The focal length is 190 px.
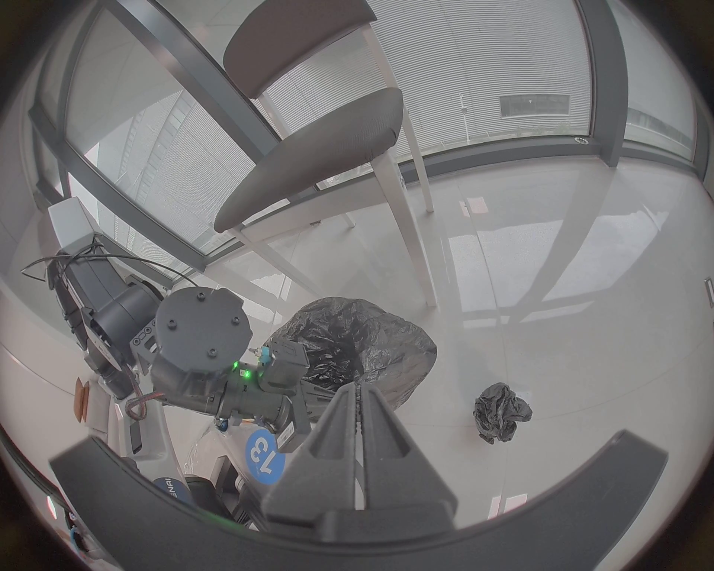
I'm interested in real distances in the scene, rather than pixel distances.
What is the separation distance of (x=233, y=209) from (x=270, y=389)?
0.281 meters

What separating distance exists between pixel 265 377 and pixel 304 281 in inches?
16.06

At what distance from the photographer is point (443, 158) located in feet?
2.137

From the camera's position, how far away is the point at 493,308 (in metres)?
0.404

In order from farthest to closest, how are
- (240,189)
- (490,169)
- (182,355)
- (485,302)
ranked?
1. (490,169)
2. (485,302)
3. (240,189)
4. (182,355)

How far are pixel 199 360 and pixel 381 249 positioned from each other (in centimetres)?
62.8

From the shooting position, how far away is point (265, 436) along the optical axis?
262 millimetres

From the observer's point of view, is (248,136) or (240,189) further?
(248,136)

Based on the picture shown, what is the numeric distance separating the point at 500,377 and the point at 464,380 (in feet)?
0.268

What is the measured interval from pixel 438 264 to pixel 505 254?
19.5 centimetres

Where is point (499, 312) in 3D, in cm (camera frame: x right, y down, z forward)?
(34.8, 6.3, 39.3)

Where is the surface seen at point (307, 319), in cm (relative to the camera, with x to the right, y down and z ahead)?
(-8.3, 6.0, 33.1)

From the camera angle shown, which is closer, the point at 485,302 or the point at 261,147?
the point at 485,302

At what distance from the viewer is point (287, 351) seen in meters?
0.147

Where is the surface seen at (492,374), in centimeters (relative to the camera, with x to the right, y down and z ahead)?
(30.5, 19.6, 34.4)

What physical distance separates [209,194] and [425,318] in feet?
4.344

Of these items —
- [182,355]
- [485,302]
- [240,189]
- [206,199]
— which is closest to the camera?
[182,355]

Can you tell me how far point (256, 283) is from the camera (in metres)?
0.945

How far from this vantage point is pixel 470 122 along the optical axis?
0.534m

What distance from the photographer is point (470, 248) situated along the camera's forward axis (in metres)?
0.508

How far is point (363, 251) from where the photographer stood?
69.6 centimetres

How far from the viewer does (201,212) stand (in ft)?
3.530

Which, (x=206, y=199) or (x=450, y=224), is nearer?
(x=450, y=224)
